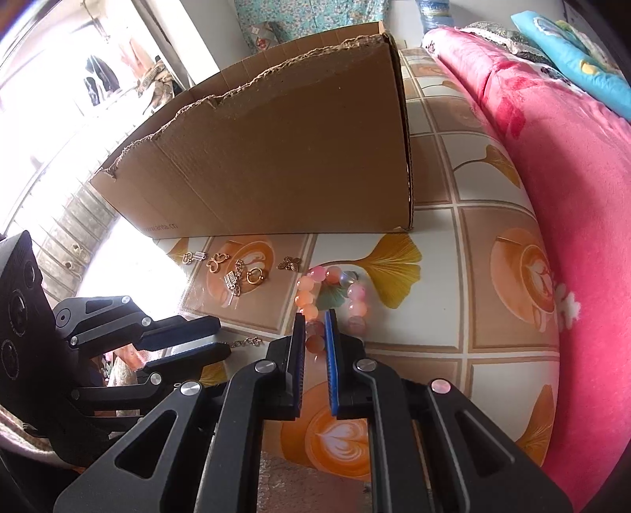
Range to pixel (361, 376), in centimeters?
I'd estimate 7.5 cm.
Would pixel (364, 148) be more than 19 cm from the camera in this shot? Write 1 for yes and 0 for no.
0
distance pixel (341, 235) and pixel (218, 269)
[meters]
Best guess: 0.099 m.
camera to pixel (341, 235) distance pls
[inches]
About 6.3 in from the camera.
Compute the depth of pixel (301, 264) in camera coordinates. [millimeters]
It's about 157 mm away.
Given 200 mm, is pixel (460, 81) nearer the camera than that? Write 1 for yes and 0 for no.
0
